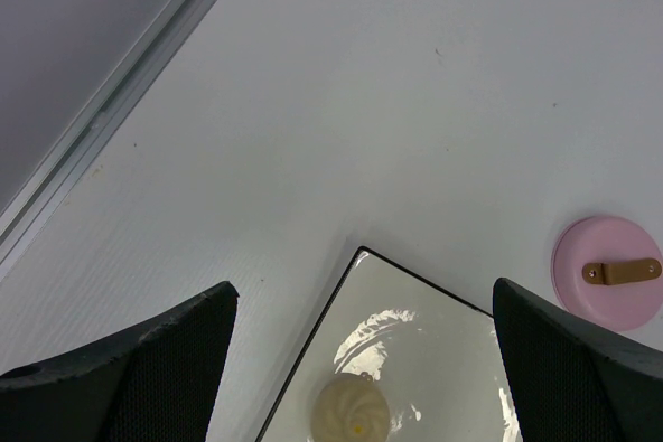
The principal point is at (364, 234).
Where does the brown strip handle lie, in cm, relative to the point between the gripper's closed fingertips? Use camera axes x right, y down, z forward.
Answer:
[24.8, 1.5, 24.1]
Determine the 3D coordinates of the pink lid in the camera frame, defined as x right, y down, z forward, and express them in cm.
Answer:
[21.6, 0.4, 39.6]
